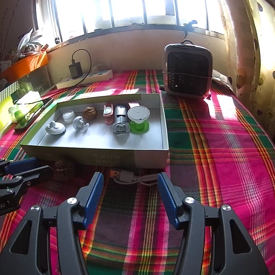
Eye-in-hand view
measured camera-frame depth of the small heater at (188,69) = 24.5 centimetres
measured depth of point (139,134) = 21.0 centimetres
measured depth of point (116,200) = 13.3 centimetres
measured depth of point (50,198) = 13.2 centimetres
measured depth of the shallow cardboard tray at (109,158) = 15.1 centimetres
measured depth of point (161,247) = 9.2 centimetres
